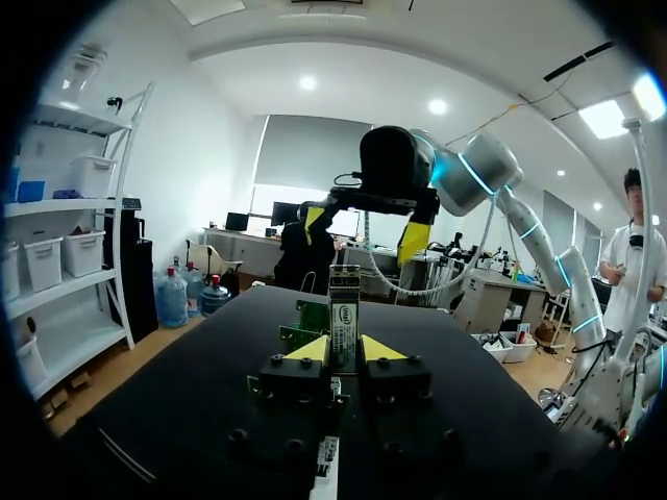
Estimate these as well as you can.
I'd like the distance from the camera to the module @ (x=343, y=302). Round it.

The camera is 0.1 metres from the module @ (x=343, y=302).

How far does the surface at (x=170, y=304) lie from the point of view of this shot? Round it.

I'd estimate 1.3 metres.

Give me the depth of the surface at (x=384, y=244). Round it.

Approximately 3.1 metres.

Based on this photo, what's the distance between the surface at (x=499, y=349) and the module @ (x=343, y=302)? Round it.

~2.1 metres

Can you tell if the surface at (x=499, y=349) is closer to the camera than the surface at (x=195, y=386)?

no

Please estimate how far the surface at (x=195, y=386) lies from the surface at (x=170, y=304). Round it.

Roughly 1.6 metres in a straight line.

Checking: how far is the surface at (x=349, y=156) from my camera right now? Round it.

Close to 2.9 metres.

